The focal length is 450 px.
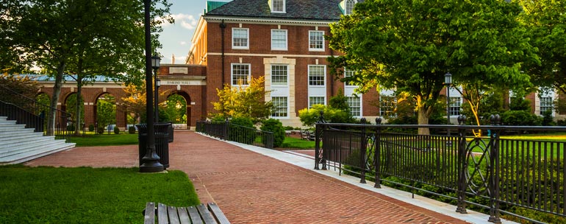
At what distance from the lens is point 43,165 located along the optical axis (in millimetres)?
13016

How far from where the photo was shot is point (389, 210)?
6.45 meters

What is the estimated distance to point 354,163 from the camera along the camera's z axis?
9719 mm

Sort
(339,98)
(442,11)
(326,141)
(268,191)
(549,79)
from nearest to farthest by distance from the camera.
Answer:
(268,191), (326,141), (442,11), (549,79), (339,98)

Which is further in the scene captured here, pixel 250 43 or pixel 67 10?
pixel 250 43

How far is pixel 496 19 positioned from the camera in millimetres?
22922

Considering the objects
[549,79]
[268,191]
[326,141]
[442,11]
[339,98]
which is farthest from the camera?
[339,98]

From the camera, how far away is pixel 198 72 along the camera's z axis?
1640 inches

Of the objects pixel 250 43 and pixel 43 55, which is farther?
pixel 250 43

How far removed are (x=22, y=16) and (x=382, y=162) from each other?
69.9 feet

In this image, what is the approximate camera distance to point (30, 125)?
1975 centimetres

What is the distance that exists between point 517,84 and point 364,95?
20.7 m

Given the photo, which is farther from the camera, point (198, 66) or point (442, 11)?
point (198, 66)

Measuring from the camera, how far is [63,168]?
11.9 m

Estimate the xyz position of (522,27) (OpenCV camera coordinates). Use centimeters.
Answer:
(1310, -459, 2483)

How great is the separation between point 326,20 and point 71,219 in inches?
1510

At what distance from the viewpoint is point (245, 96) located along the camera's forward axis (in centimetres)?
3134

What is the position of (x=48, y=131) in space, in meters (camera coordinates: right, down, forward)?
(-12.48, 1.03, 24.17)

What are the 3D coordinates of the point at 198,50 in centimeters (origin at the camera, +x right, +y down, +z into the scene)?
(-926, -675, 5006)

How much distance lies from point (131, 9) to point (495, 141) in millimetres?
22409

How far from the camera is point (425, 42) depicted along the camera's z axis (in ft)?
80.0

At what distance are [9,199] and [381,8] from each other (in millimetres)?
21314

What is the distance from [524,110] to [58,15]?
37472mm
